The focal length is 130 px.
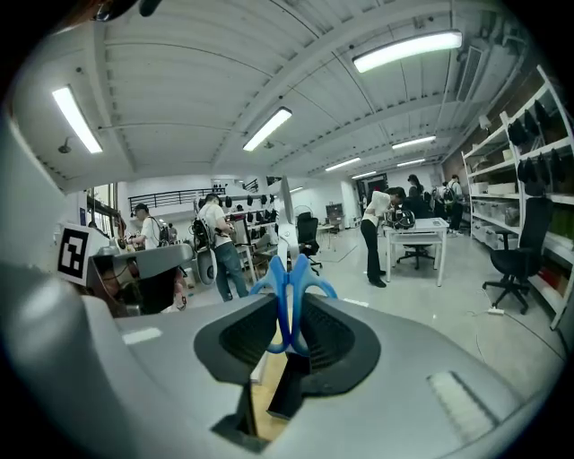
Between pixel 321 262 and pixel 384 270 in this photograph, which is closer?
pixel 384 270

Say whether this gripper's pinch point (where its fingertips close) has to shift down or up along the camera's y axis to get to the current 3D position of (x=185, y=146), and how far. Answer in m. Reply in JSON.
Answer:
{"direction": "up", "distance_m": 1.613}

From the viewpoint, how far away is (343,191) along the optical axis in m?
4.42

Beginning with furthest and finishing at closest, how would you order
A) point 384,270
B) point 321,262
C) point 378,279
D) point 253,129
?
1. point 321,262
2. point 253,129
3. point 384,270
4. point 378,279

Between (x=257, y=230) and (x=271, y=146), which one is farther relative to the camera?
(x=257, y=230)

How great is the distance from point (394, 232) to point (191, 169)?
4172 millimetres

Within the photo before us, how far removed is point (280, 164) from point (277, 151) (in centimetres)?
64.7

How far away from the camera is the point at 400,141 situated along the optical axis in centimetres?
281.1

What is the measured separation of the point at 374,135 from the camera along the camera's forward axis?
265.8 cm

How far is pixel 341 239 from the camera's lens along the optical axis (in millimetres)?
4132

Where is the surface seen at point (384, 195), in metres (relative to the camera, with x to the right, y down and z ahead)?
(1.205, -0.398, 1.484)

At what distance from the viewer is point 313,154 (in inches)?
140.41

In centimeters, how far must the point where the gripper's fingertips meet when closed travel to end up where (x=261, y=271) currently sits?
253.5

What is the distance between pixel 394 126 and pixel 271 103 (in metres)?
2.77

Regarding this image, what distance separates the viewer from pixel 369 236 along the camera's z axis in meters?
1.59

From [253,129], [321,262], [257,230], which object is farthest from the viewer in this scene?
[257,230]

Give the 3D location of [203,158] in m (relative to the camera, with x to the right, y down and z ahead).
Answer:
(-2.010, -1.619, 2.652)

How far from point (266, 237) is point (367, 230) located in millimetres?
2064

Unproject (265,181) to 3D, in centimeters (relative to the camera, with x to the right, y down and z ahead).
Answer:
(-74.5, -142.1, 403.5)

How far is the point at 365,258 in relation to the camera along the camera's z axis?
242.2 cm

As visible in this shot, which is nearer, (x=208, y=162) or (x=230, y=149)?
(x=230, y=149)

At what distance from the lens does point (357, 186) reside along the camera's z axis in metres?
4.66

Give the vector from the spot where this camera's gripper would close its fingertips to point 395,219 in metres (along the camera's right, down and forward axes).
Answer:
(1.358, -0.156, 1.360)

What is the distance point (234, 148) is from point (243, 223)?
6.313ft

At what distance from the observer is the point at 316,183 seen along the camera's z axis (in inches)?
188.83

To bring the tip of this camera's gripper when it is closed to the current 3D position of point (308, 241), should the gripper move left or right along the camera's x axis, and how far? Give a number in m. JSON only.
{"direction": "right", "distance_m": 0.337}

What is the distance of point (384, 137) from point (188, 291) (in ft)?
19.07
